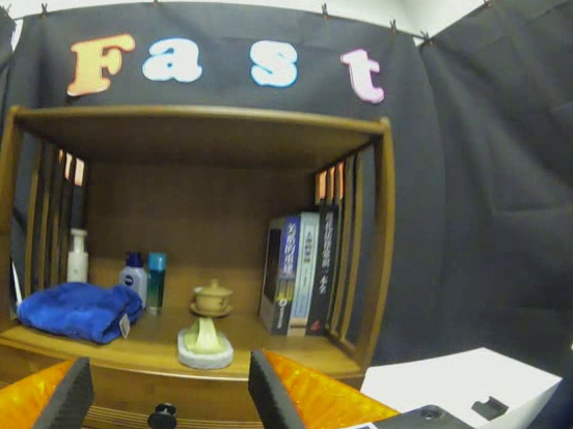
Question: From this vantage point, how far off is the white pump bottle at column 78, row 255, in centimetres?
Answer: 62.7 cm.

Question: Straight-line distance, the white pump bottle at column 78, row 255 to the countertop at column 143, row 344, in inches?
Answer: 11.9 in.

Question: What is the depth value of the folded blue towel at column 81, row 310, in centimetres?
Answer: 44.6 cm.

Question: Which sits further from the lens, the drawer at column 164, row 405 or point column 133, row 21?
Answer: Point column 133, row 21.

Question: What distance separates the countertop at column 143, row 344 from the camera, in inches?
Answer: 19.0 in.

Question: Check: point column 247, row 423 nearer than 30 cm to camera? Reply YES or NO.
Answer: NO.

